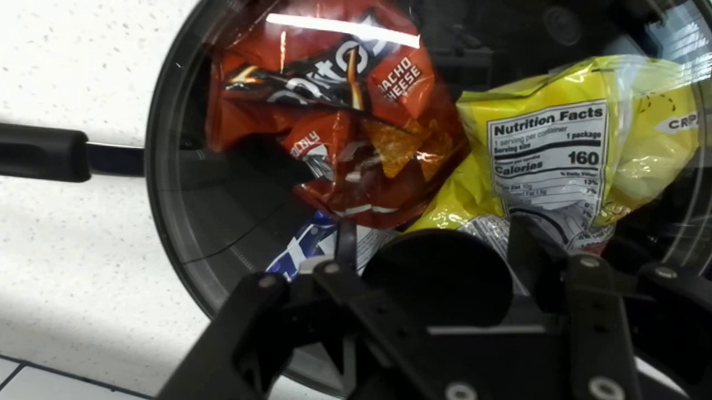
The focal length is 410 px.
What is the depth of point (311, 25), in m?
0.190
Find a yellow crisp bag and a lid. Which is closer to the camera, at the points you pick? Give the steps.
Yellow crisp bag: pixel (582, 132), depth ≈ 16.9 cm
Lid: pixel (401, 115), depth ≈ 19.7 cm
Comparison: 16.9 < 19.7
Closer to the camera: yellow crisp bag
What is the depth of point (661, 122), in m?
0.176
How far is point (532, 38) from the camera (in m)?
0.215
